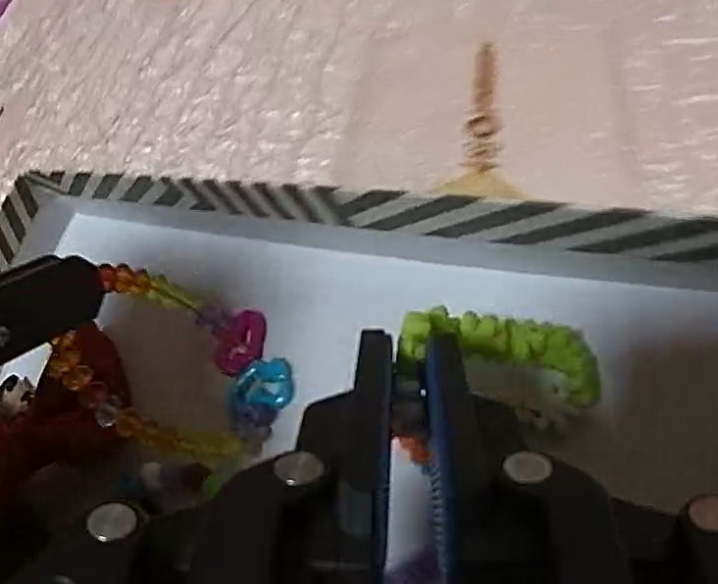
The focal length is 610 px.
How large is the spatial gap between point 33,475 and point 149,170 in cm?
14.9

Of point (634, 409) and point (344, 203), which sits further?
point (344, 203)

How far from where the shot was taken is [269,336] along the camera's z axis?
0.631 ft

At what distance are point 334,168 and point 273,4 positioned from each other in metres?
0.132

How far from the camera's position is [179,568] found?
72 millimetres

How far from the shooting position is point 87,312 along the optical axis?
0.509ft

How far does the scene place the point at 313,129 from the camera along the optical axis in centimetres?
23.3

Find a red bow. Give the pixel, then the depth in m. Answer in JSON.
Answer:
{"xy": [13, 448], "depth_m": 0.192}

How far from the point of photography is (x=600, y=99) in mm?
181

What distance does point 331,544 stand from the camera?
0.241ft

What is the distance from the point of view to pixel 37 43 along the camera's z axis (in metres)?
0.424

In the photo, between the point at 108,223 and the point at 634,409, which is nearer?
the point at 634,409

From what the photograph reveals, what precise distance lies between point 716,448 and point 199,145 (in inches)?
9.20

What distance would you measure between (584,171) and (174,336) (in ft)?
0.495

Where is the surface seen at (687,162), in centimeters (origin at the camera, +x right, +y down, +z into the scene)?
(9.9, -3.6, 15.8)

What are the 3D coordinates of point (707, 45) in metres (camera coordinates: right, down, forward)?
(0.121, -0.082, 0.169)

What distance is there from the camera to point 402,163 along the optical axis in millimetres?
206

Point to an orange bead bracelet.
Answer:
(100, 378)
